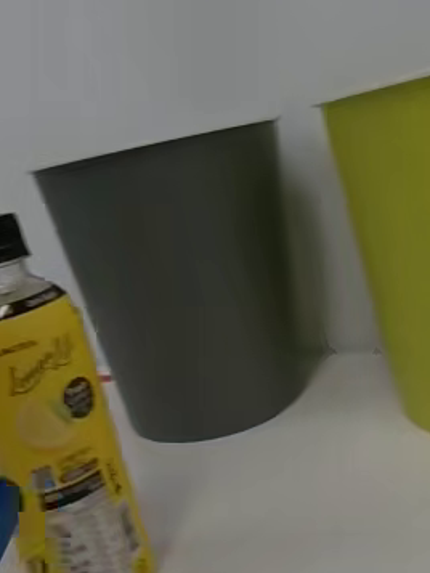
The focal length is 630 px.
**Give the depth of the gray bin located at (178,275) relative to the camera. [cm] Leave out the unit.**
45.1

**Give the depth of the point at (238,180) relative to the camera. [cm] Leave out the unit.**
44.8

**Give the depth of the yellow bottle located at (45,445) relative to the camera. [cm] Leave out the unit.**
29.1

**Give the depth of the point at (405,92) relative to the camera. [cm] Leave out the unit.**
33.9

